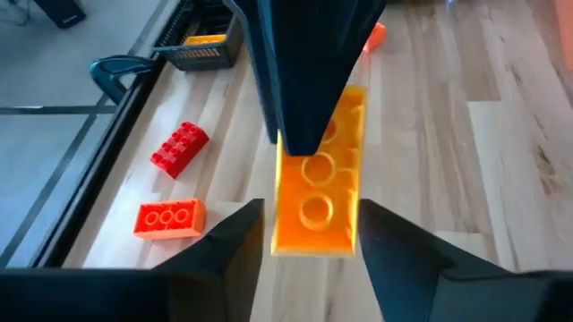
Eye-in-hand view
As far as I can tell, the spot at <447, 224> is 24.5cm from the camera.
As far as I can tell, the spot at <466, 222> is 24.3cm from the camera.
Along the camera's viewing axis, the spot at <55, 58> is 243.6cm out.
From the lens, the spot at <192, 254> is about 6.4cm away.
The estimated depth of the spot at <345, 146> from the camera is 9.8cm.
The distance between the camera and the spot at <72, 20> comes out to 270.5cm.
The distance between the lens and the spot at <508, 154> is 26.5cm.
